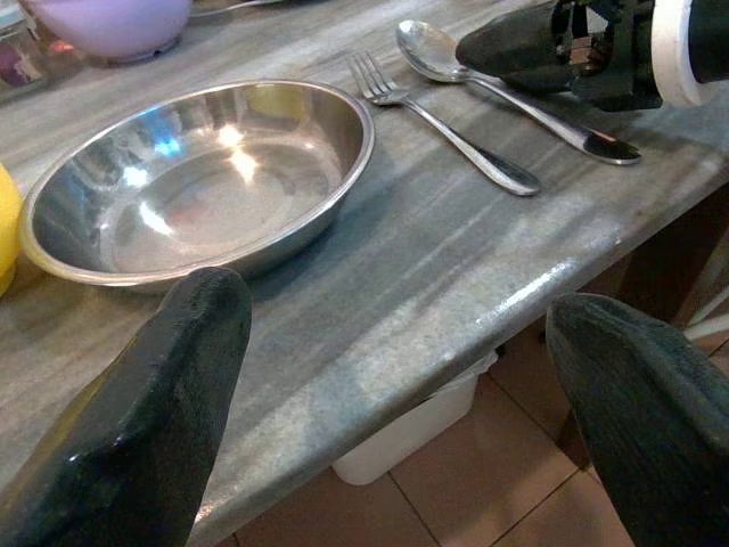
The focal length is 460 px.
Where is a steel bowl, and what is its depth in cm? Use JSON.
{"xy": [195, 176], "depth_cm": 24.3}
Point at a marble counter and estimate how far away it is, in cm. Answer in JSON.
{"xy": [387, 296], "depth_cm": 17.7}
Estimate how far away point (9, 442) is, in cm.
15.5
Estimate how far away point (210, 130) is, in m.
0.255
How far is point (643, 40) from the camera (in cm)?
18.2
